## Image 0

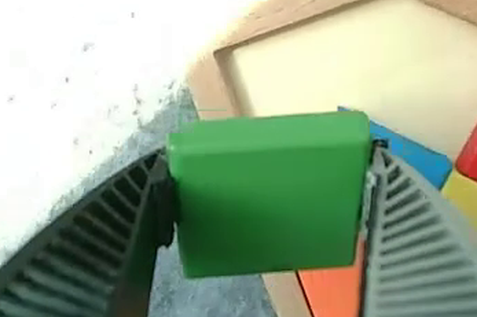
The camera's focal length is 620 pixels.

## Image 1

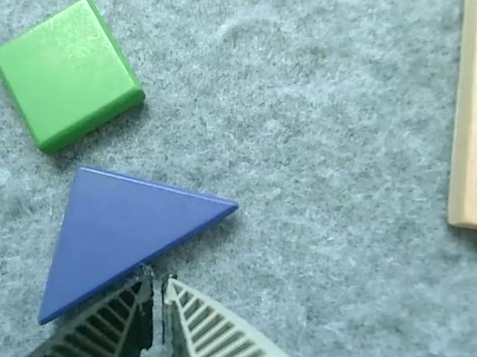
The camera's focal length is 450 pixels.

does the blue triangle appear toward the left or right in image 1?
left
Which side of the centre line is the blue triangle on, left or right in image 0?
right
